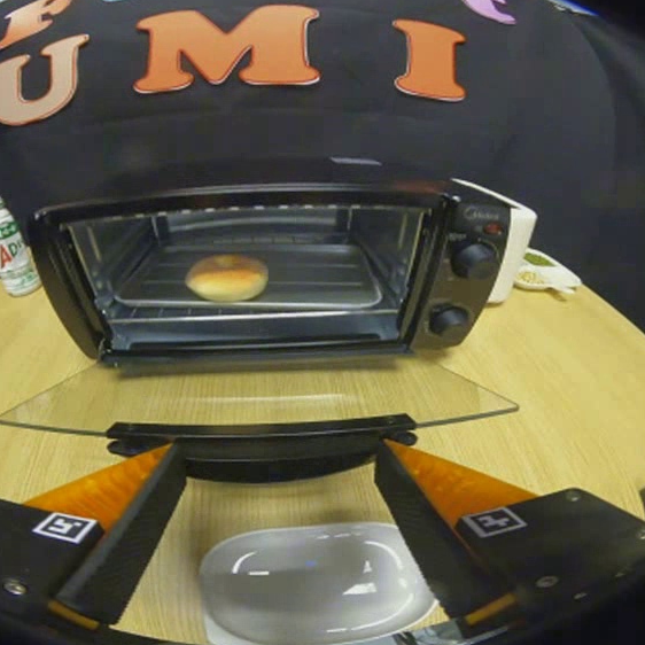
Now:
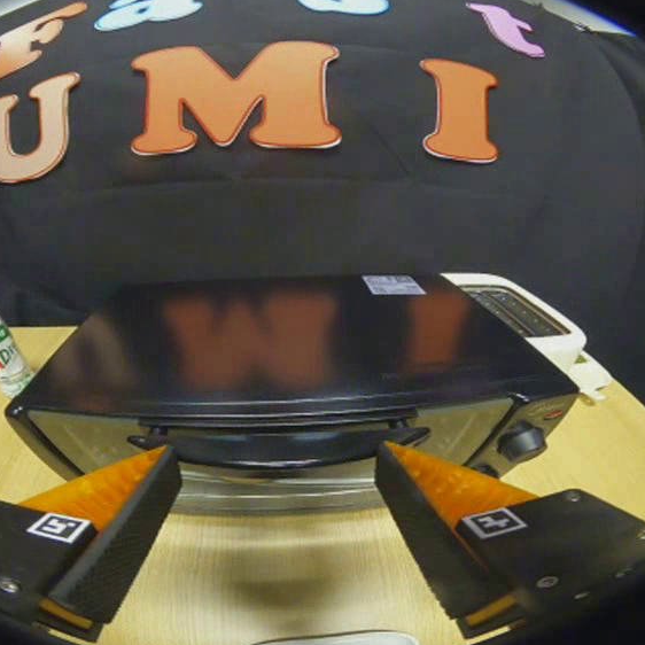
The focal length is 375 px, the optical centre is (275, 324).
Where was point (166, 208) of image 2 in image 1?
[163, 137]
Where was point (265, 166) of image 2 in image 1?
[253, 100]
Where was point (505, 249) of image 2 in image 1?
[478, 171]
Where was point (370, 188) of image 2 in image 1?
[347, 119]
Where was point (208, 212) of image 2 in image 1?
[201, 140]
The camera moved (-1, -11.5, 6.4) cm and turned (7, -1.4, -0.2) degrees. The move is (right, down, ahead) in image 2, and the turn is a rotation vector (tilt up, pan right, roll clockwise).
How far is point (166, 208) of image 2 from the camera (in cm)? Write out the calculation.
In image 1: (163, 137)
Lens distortion: too large to triangulate
Depth ≈ 68.6 cm
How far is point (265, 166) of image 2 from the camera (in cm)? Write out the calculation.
In image 1: (253, 100)
Lens distortion: too large to triangulate
Depth ≈ 64.1 cm
